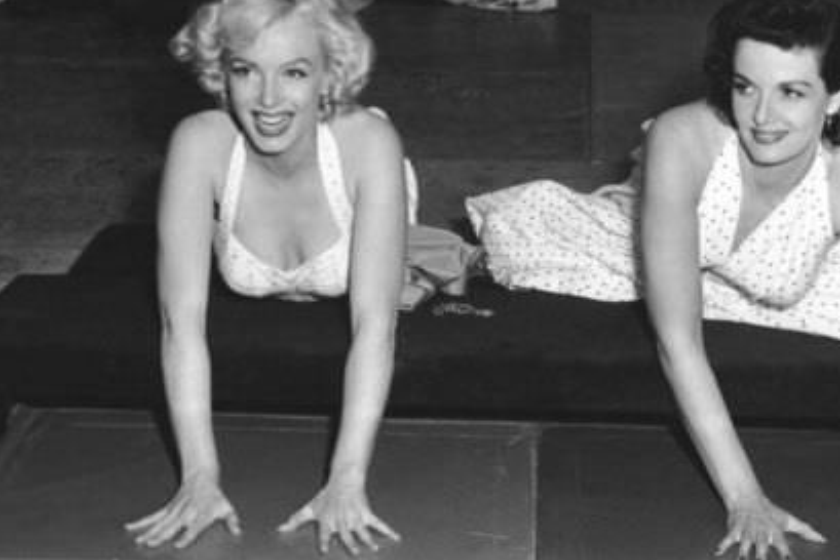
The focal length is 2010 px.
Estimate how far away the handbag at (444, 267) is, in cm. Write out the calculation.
Opposite edges: (414, 224), (413, 310)
True size ~ 18.9 cm
Size in pixels = sqrt((414 - 413)**2 + (310 - 224)**2) = 86 px
Distance = focal length * true size / size in pixels = 2010 * 18.9 / 86 = 441.7 cm
